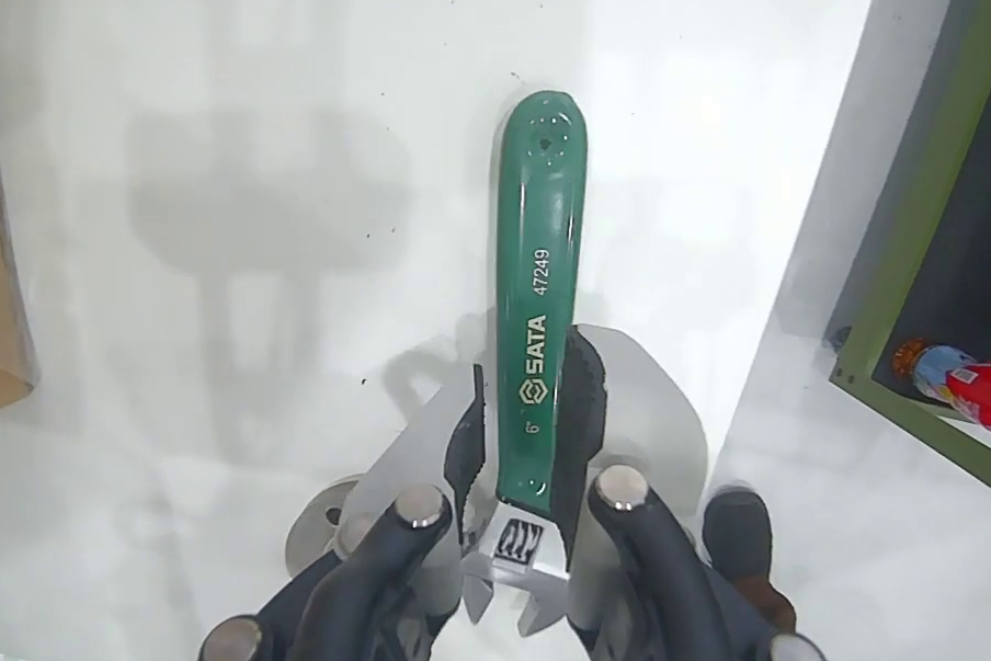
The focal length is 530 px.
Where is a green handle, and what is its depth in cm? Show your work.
Location: (542, 146)
Endpoints: (524, 507), (546, 92)
Size in the image = sqrt((546 - 524)^2 + (507 - 92)^2) = 416 px
Actual size ≈ 10.0 cm
Depth = focal length * actual size / size in the image = 530 * 10.0 / 416 = 12.7 cm
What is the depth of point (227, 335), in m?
0.153
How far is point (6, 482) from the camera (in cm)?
17.5
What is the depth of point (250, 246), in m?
0.144
